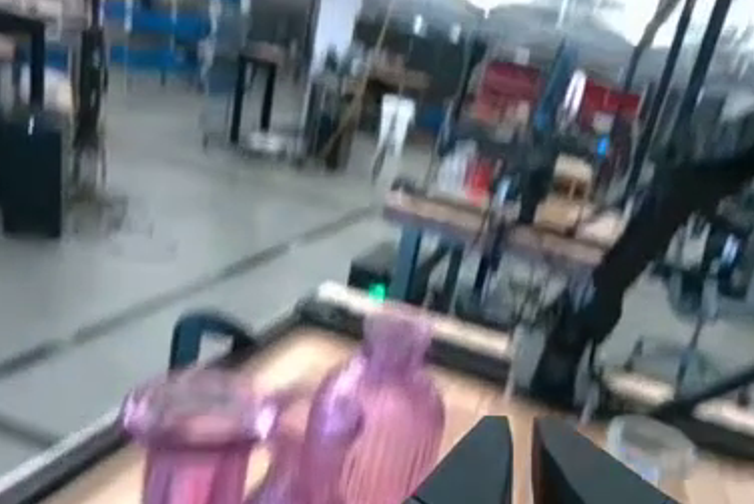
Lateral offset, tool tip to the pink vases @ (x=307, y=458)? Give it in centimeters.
6.7 centimeters left
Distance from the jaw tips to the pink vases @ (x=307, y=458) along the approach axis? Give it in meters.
0.103 meters
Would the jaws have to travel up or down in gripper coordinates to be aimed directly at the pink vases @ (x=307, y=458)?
down
